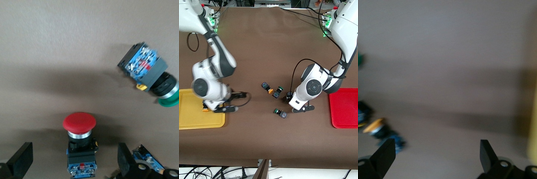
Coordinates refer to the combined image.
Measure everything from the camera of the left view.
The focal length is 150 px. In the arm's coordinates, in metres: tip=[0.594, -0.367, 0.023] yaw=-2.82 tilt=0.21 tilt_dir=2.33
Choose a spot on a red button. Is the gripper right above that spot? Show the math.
Red button: at (81, 143)
Where the gripper would land: (75, 143)
Error right in the picture: about 0.007 m
Error up in the picture: about -0.001 m
Picture right, in the arm's axes = (cos(yaw), sin(yaw)) = (cos(-2.82), sin(-2.82)) = (-0.949, -0.316)
Picture up, in the arm's axes = (-sin(yaw), cos(yaw)) = (0.316, -0.949)
Move = error right * picture right + error up * picture up = 0.007 * (-0.949, -0.316) + (-0.001) * (0.316, -0.949) = (-0.007, -0.001) m
New position = tip + move = (0.594, -0.367) + (-0.007, -0.001) = (0.587, -0.368) m
Distance to move = sqrt((-0.007)^2 + (-0.001)^2) = 0.007 m
Lined up (within 0.02 m)? 0.007 < 0.02, so yes
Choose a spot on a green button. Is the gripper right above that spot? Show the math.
Green button: at (154, 76)
Where the gripper would land: (75, 143)
Error right in the picture: about 0.089 m
Error up in the picture: about 0.076 m
Picture right, in the arm's axes = (cos(yaw), sin(yaw)) = (cos(-2.82), sin(-2.82)) = (-0.949, -0.316)
Picture up, in the arm's axes = (-sin(yaw), cos(yaw)) = (0.316, -0.949)
Move = error right * picture right + error up * picture up = 0.089 * (-0.949, -0.316) + 0.076 * (0.316, -0.949) = (-0.060, -0.100) m
New position = tip + move = (0.594, -0.367) + (-0.060, -0.100) = (0.534, -0.467) m
Distance to move = sqrt((-0.060)^2 + (-0.100)^2) = 0.117 m
Lined up (within 0.02 m)? 0.117 >= 0.02, so no
